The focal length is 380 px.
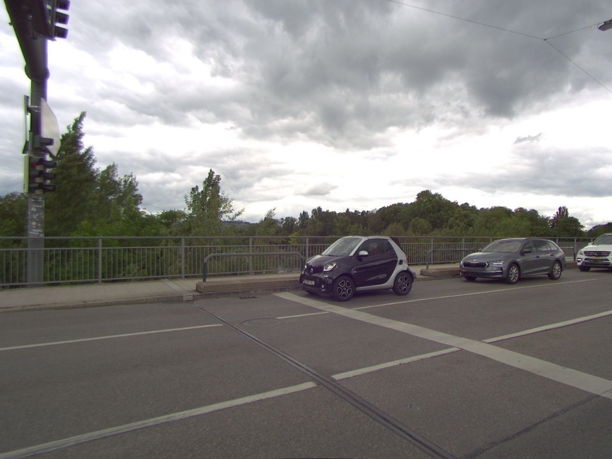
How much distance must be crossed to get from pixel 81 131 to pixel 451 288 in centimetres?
2061

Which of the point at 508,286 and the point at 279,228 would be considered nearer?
the point at 508,286

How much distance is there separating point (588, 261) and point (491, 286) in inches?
369

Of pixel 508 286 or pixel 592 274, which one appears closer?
pixel 508 286

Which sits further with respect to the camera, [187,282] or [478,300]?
[187,282]

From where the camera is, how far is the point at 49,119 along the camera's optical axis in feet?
36.6

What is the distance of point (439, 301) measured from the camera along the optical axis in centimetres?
830

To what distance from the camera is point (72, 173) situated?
66.0 ft

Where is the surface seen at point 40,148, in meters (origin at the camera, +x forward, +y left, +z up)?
(10.59, 7.22, 2.12)

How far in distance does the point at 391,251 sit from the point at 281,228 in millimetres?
10704

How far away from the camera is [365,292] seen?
9899mm

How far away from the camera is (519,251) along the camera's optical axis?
12.5m

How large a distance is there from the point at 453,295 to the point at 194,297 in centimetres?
628

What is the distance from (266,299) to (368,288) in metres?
2.54

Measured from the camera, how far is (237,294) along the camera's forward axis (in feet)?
32.0

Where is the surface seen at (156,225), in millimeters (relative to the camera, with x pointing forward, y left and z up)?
(18619, 7264, 170)

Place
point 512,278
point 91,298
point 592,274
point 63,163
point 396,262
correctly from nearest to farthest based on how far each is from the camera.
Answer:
point 91,298, point 396,262, point 512,278, point 592,274, point 63,163

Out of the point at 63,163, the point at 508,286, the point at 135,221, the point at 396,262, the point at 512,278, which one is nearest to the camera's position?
the point at 396,262

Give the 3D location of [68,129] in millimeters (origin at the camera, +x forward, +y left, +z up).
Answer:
(21177, 12968, 5236)

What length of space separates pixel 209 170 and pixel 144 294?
1442 cm

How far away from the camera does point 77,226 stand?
18544mm

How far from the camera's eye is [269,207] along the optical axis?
19284 millimetres

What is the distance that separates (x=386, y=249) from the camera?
381 inches
